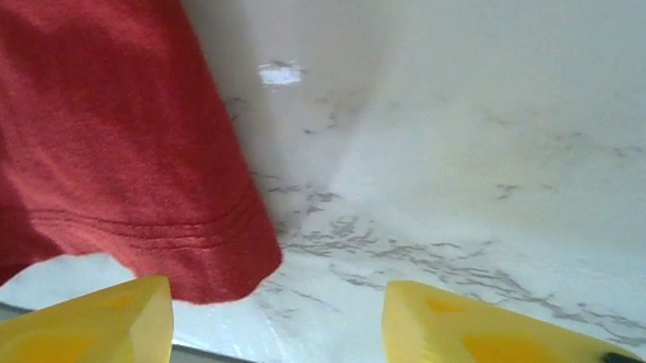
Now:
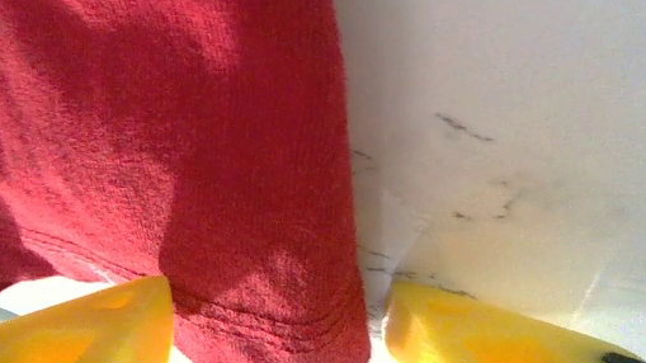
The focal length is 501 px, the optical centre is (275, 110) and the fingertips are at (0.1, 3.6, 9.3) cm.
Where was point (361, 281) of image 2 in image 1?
[259, 196]
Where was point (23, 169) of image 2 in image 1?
[19, 149]
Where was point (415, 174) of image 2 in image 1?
[273, 107]
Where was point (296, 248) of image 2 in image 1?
[188, 159]
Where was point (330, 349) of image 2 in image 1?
[237, 243]
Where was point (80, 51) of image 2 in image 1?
[41, 50]
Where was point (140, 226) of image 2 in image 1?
[95, 173]
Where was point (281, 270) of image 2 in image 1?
[184, 180]
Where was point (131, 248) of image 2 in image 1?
[94, 194]
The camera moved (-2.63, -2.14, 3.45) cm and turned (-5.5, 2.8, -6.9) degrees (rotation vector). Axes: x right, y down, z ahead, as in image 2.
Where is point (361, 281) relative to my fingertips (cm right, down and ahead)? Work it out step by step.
In image 1: (259, 196)
Lens distortion: small
Without the rotation = (259, 196) rotated by (5.5, -2.8, 6.9) degrees = (228, 143)
Disparity in y = 143 - 281 = -138 px
Pixels from centre = 143 - 110 = 33 px
Depth = (focal length × move down - pixels from centre × move ahead) / disparity = (501 × (-2.14) - 33 × 3.45) / (-138) = (-1072.14 - 113.85) / (-138) = -1185.99 / (-138) = 8.6 cm
Right of the camera = (x - centre x) × depth / focal length = (361 - 275) × 8.6 / 501 = 1.5 cm
Down from the camera = (y - centre y) × depth / focal length = (281 - 110) × 8.6 / 501 = 2.9 cm
Offset = (right, down, depth) - fingertips = (1.5, 2.9, 8.6) - (0.1, 3.6, 9.3) = (1.4, -0.7, -0.7) cm
If I closed now, would that point be between the fingertips? yes
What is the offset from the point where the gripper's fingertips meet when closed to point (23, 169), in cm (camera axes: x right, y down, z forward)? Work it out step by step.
In image 1: (19, 149)
Lens distortion: small
Without the rotation = (19, 149) rotated by (5.5, -2.8, 6.9) degrees = (-13, 68)
Disparity in y = 68 - 169 = -101 px
Pixels from centre = 68 - 110 = -42 px
Depth = (focal length × move down - pixels from centre × move ahead) / disparity = (501 × (-2.14) - (-42) × 3.45) / (-101) = (-1072.14 - (-144.9)) / (-101) = -927.24 / (-101) = 9.2 cm
Right of the camera = (x - centre x) × depth / focal length = (23 - 275) × 9.2 / 501 = -4.6 cm
Down from the camera = (y - centre y) × depth / focal length = (169 - 110) × 9.2 / 501 = 1.1 cm
Offset = (right, down, depth) - fingertips = (-4.6, 1.1, 9.2) - (0.1, 3.6, 9.3) = (-4.7, -2.5, -0.1) cm
If I closed now, would that point be between the fingertips? no
